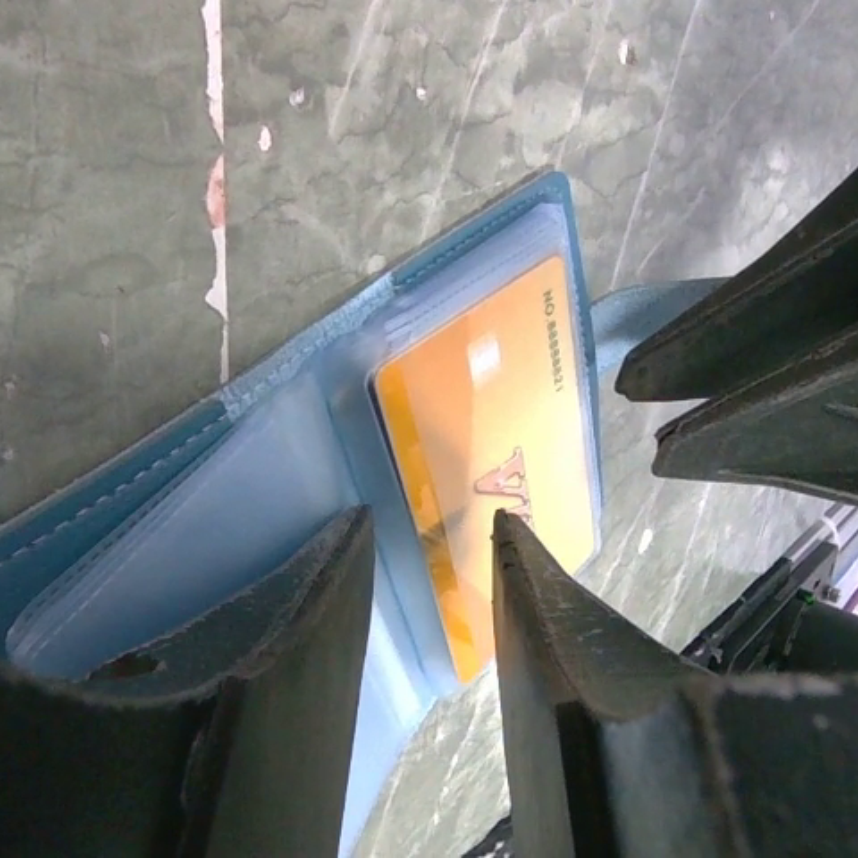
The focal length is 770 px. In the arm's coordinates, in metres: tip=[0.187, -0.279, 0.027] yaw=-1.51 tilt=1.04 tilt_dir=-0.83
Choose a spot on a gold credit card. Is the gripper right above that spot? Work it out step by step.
Gold credit card: pixel (478, 392)
Going straight down, the gripper lands at: (416, 519)
Offset right in the picture ≈ 0.015 m
Offset up in the picture ≈ 0.023 m
Picture right, in the arm's axes = (cos(yaw), sin(yaw)) = (cos(-1.51), sin(-1.51)) = (0.061, -0.998)
Picture up, in the arm's axes = (-sin(yaw), cos(yaw)) = (0.998, 0.061)
Move = offset right × picture right + offset up × picture up = 0.015 × (0.061, -0.998) + 0.023 × (0.998, 0.061) = (0.024, -0.014) m
New position = tip + move = (0.187, -0.279) + (0.024, -0.014) = (0.211, -0.293) m
Distance to move = √(0.024² + (-0.014)²) = 0.028 m
Lined up (within 0.02 m)? 0.028 ≥ 0.02, so no
